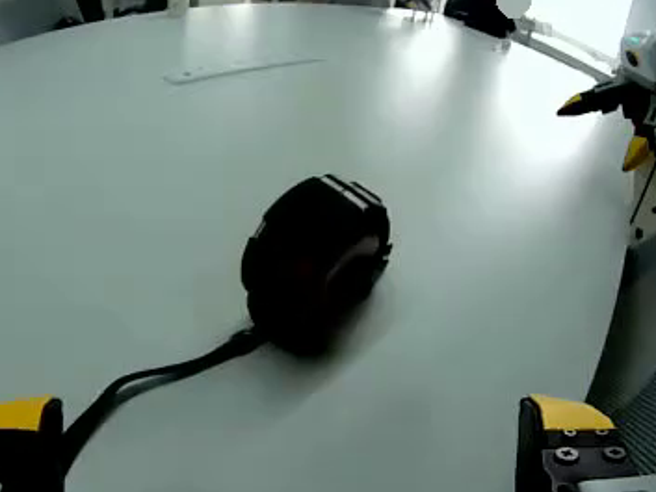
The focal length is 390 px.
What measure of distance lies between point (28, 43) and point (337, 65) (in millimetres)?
764

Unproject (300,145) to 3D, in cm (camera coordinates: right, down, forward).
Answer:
(-3.0, -10.8, 41.5)

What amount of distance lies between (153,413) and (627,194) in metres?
0.70

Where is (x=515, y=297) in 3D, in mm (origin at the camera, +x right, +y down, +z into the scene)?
(153, 43, 294)

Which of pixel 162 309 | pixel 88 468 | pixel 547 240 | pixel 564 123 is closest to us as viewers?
pixel 88 468

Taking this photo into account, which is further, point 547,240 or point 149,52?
point 149,52

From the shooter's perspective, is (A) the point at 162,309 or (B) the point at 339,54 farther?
(B) the point at 339,54

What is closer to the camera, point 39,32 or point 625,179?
point 625,179

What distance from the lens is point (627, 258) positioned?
38.5 cm

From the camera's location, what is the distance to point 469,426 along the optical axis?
8.15 inches

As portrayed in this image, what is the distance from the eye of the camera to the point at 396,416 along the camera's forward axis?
0.20m

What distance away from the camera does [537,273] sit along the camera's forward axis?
0.32m

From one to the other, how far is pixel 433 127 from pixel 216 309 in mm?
416

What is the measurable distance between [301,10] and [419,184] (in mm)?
1073

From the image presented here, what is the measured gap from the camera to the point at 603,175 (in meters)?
0.55

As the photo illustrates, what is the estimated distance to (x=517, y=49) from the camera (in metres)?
1.48

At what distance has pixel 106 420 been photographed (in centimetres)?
16.8

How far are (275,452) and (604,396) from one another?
259 mm

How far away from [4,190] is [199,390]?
0.28 meters

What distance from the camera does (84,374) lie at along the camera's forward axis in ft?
0.60

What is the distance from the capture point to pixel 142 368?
0.644 feet

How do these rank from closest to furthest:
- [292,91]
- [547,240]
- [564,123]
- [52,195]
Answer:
[52,195] → [547,240] → [292,91] → [564,123]

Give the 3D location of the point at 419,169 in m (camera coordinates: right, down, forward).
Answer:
(0.100, -0.083, 0.419)
